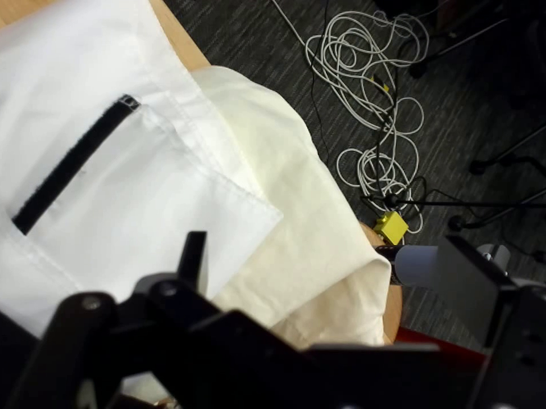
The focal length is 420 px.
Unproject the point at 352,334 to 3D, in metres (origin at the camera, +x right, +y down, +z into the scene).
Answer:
(0.062, 0.102, 0.332)

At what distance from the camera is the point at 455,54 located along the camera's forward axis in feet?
6.318

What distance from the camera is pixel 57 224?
0.214m

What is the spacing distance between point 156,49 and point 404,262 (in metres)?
0.581

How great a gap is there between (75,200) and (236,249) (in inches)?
4.14

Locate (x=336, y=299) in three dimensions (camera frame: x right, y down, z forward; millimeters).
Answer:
(49, 73, 326)

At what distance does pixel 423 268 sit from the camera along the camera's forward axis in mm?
763

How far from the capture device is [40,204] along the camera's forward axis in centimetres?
21.1

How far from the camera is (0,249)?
0.673 feet

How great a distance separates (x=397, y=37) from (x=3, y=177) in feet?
5.878

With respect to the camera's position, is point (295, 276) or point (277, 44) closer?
point (295, 276)

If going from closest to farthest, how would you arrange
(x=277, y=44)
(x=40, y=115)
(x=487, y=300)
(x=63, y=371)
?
(x=63, y=371) < (x=487, y=300) < (x=40, y=115) < (x=277, y=44)

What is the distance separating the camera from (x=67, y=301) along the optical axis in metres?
0.102

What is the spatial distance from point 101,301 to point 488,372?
8.6cm

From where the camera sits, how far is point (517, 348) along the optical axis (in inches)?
3.52

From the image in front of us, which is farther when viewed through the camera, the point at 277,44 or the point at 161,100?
the point at 277,44

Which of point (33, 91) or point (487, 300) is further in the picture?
point (33, 91)

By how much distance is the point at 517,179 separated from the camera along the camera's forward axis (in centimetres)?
205.6

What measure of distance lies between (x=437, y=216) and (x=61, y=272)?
177.7 cm

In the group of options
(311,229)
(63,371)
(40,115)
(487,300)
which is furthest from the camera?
(311,229)

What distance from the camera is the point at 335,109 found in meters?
1.585

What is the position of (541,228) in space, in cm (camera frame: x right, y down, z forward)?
(131.5, 11.6, 213.7)
